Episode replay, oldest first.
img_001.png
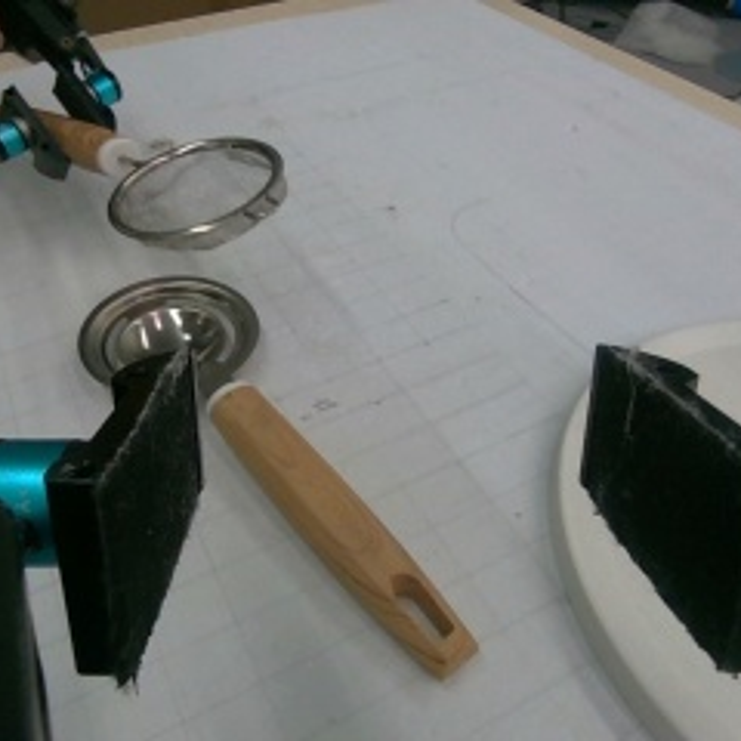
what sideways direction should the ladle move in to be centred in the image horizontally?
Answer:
right
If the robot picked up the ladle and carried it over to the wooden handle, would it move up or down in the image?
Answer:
down
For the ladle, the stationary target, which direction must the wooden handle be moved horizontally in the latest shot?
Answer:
left
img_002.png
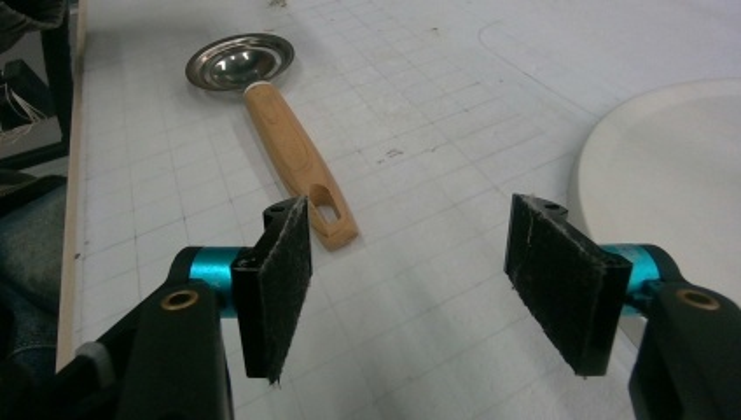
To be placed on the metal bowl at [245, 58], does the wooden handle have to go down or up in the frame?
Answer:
up
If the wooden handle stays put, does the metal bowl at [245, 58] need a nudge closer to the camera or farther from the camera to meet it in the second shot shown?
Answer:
closer
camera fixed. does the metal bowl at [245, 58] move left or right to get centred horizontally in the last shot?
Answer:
right
